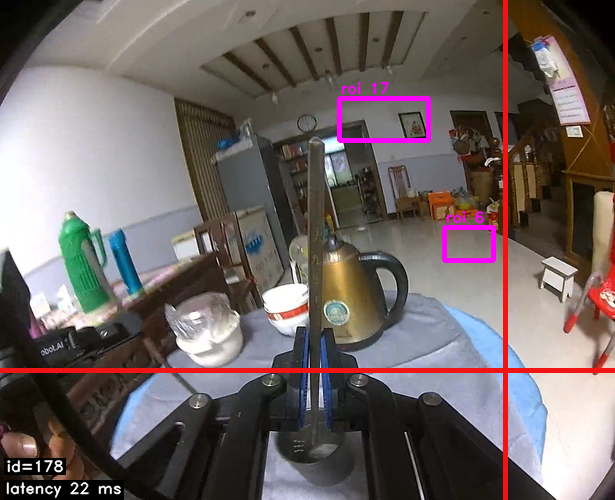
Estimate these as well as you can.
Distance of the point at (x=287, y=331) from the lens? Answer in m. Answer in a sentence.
Seen from the camera, the point at (x=287, y=331) lies at a depth of 0.55 meters.
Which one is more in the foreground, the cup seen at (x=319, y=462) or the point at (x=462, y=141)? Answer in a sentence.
In the comparison between the cup seen at (x=319, y=462) and the point at (x=462, y=141), the closer to the camera is the cup seen at (x=319, y=462).
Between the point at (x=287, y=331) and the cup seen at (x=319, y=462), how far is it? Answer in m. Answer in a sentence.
A straight line from the cup seen at (x=319, y=462) to the point at (x=287, y=331) would be 0.38 meters long.
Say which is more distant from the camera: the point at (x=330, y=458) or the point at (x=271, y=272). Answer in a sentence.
As for the point at (x=330, y=458) and the point at (x=271, y=272), the farther away is the point at (x=271, y=272).
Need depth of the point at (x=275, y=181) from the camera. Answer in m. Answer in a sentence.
Relative to the camera, the point at (x=275, y=181) sits at a depth of 2.99 meters.
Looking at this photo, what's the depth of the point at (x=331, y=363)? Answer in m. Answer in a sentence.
From where the picture was taken, the point at (x=331, y=363) is about 0.10 meters away.
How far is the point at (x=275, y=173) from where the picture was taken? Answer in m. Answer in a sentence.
Seen from the camera, the point at (x=275, y=173) lies at a depth of 3.05 meters.
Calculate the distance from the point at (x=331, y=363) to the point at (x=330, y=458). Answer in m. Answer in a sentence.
The distance separating the point at (x=331, y=363) and the point at (x=330, y=458) is roughly 0.17 meters.
